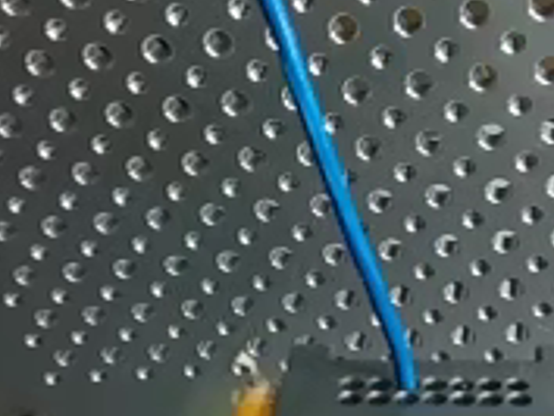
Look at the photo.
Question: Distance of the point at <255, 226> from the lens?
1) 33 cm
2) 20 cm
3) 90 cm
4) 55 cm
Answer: 1)

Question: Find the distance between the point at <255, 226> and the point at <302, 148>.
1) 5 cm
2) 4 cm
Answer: 2)

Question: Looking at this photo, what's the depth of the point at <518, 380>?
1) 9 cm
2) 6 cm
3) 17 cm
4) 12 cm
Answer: 4)

